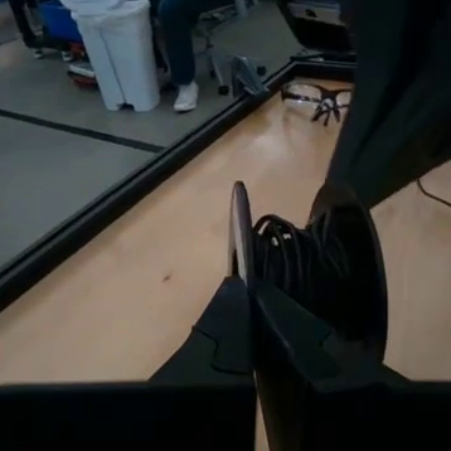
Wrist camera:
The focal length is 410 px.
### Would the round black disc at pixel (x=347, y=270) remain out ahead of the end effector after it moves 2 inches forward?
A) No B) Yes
A)

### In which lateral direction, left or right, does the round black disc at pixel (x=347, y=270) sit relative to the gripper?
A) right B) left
A)

